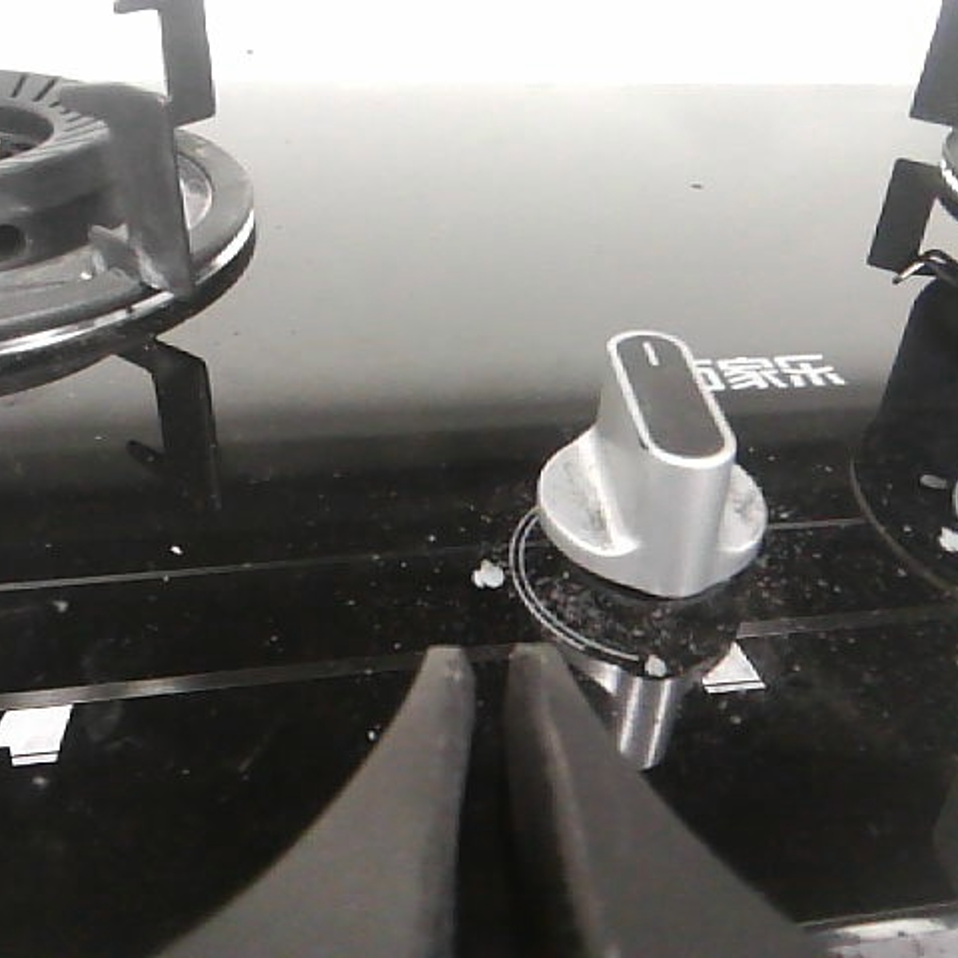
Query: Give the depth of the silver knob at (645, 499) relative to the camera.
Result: 17.0 cm
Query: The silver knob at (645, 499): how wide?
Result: 3.9 cm
